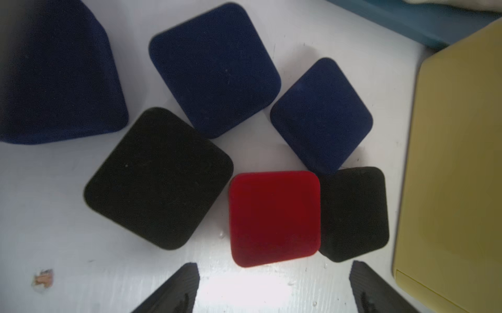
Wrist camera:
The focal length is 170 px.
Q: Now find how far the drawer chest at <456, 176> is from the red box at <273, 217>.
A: About 5.4 inches apart.
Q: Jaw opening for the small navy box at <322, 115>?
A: That'd be about 2.5 inches.
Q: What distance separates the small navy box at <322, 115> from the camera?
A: Approximately 5.1 inches.
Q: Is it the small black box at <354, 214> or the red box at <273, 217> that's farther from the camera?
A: My answer is the small black box.
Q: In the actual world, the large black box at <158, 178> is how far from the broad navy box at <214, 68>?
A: The distance is about 2.8 inches.
